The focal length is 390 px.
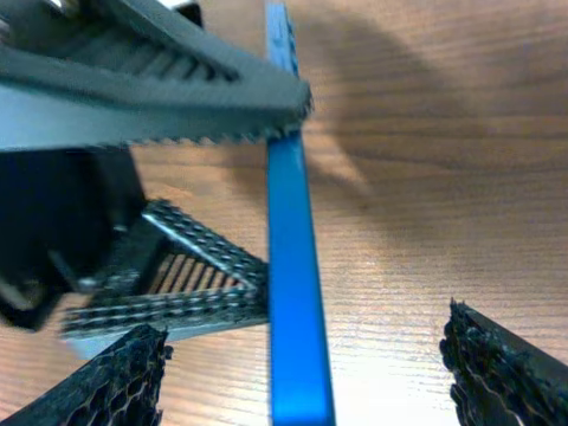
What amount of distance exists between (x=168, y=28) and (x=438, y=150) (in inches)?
7.63

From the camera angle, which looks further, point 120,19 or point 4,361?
point 4,361

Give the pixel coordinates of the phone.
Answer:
[291,238]

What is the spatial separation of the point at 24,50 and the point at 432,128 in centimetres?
22.2

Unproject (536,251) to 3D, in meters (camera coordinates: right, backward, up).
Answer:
(0.139, -0.207, -0.021)

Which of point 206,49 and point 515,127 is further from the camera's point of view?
point 515,127

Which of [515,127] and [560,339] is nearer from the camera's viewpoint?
[560,339]

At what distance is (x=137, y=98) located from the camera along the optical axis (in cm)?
6.8

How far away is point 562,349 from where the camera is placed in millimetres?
194

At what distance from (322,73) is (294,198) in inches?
8.71

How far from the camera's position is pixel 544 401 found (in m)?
0.058

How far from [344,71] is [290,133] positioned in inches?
8.12

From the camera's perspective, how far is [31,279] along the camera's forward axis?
0.376 ft

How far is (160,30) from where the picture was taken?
0.085 meters

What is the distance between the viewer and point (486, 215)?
22.0 centimetres

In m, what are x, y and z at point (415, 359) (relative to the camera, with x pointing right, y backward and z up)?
(0.075, -0.216, -0.083)

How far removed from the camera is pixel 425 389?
0.211 meters

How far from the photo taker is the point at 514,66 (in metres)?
0.232
